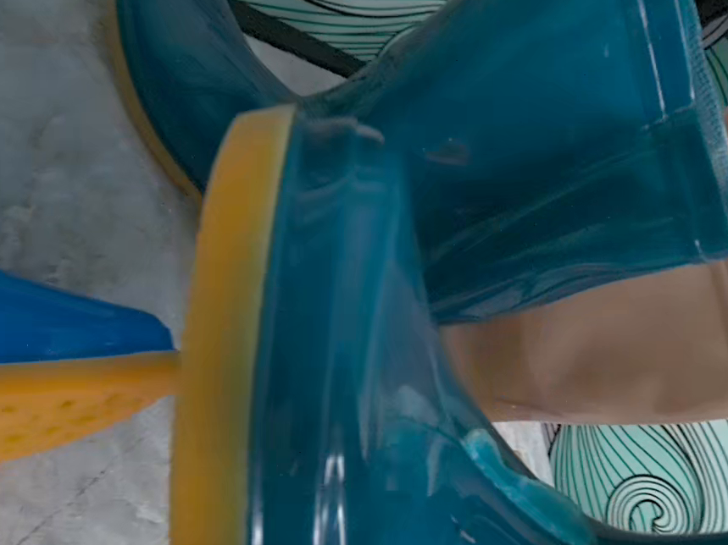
From this vantage point, how far off is point 695,412?
[A] 42.8cm
[B] 29.3cm
[C] 20.0cm
[B] 29.3cm
Who is nearer to the camera, point 684,31 or point 91,448?
[A] point 684,31
[B] point 91,448
[A] point 684,31
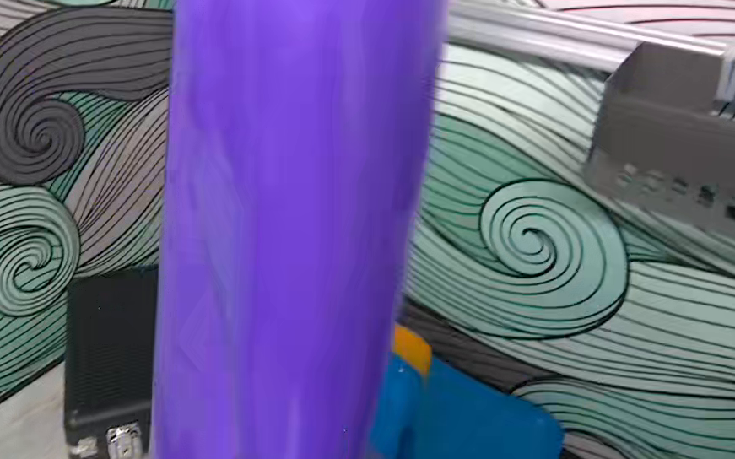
From this vantage point, how far off is point 44,391?
[A] 58.5cm
[B] 26.7cm
[A] 58.5cm
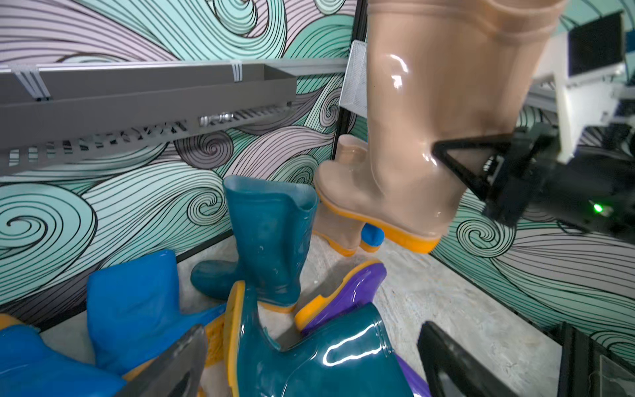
From this vantage point, how far off is point 334,144?
[A] 44.6cm
[B] 81.8cm
[C] 24.3cm
[B] 81.8cm
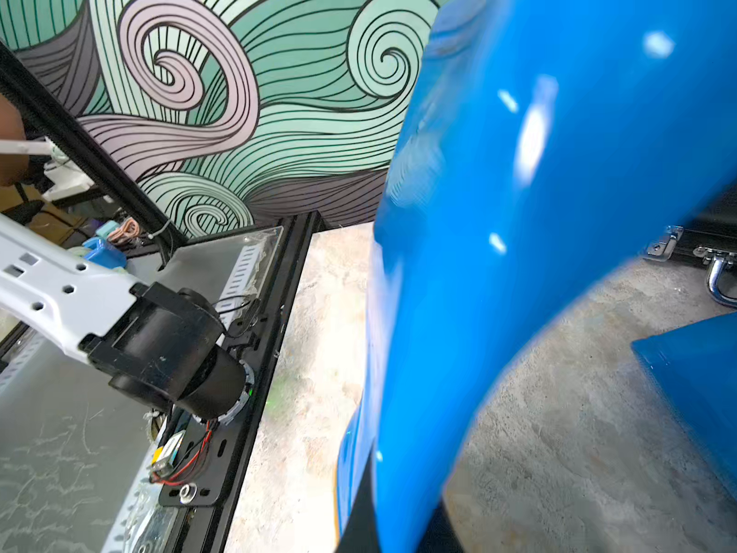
From this vantage point, how far off is point 47,102?
[A] 70.8cm
[B] 106.0cm
[C] 47.3cm
[C] 47.3cm
